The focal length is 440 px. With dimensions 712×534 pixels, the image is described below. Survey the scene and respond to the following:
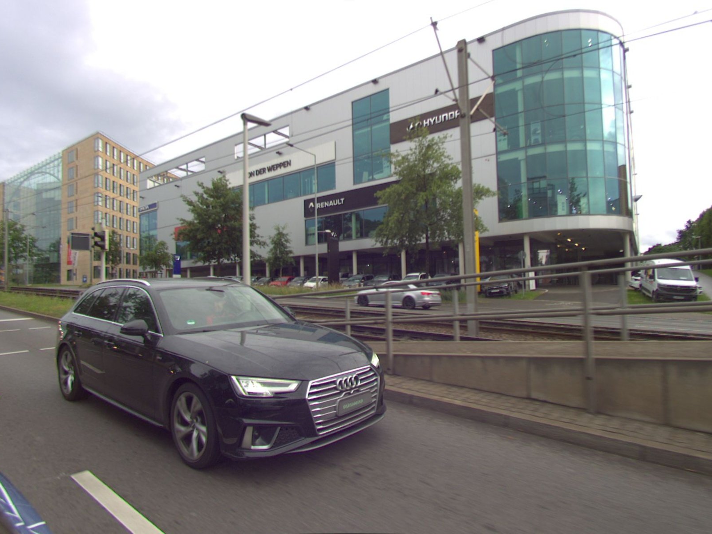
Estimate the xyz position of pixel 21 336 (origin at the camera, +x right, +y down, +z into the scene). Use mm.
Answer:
(-8306, 1667, 10961)

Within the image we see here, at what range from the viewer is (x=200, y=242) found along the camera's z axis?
42633mm

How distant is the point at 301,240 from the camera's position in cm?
5080

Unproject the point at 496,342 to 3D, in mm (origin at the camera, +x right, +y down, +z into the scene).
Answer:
(3054, 1600, 9679)

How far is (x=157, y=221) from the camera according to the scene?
71.2 meters

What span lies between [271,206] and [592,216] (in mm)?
35030

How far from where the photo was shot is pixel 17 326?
510 inches

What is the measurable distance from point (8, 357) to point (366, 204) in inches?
1511

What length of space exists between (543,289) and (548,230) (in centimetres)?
561

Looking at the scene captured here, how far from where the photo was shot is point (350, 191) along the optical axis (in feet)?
152

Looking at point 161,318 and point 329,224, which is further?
point 329,224

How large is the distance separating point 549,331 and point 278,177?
4528 centimetres

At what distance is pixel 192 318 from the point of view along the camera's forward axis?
5.76 metres

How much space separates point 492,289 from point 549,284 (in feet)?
51.3

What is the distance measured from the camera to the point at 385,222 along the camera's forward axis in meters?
28.8

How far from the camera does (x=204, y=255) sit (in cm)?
4575

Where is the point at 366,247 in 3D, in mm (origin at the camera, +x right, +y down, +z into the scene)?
(1085, -1930, 44795)

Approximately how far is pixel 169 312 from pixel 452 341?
6.62m

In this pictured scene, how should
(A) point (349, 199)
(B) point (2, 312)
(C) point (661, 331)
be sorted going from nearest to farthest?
(C) point (661, 331) < (B) point (2, 312) < (A) point (349, 199)

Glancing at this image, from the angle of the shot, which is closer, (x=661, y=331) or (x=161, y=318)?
(x=161, y=318)

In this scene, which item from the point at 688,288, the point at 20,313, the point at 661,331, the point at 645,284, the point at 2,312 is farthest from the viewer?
the point at 645,284

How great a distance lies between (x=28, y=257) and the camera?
77.7m

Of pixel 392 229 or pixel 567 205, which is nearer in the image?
pixel 392 229
